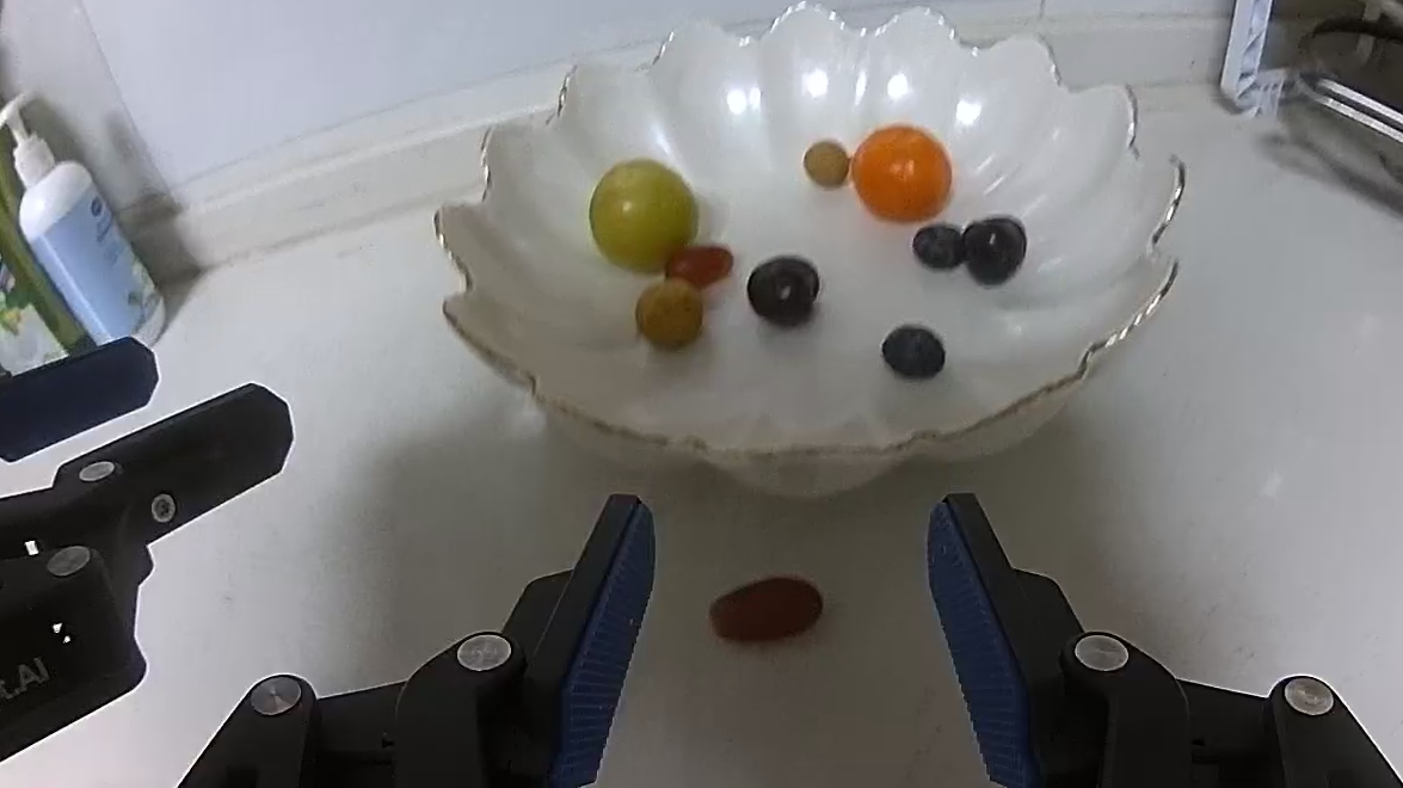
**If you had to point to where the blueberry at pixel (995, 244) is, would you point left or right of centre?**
Right

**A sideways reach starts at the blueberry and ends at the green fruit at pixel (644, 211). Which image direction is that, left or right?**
Left

